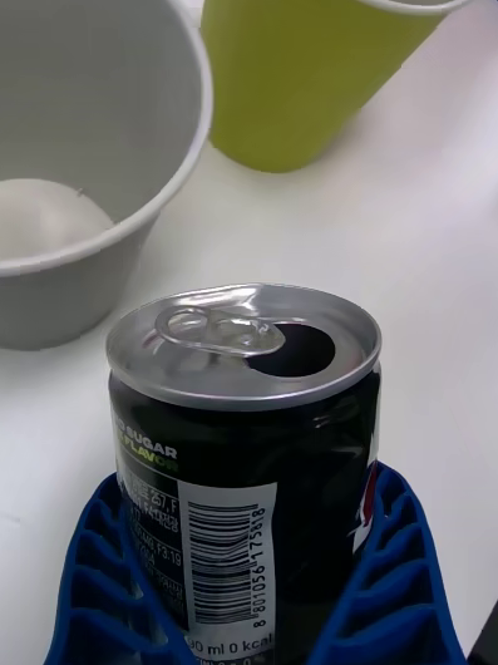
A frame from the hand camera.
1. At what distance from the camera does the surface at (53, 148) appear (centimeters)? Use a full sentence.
From where the picture was taken, the surface at (53, 148) is about 40.4 centimeters away.
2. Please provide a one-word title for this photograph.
Gripping
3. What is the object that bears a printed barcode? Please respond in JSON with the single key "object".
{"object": "beverage can"}
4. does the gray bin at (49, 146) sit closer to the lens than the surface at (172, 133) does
no
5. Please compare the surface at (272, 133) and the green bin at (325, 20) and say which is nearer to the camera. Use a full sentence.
Depth-wise, of the surface at (272, 133) and the green bin at (325, 20), the nearer is the green bin at (325, 20).
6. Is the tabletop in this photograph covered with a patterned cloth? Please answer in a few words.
No, it is plain white.
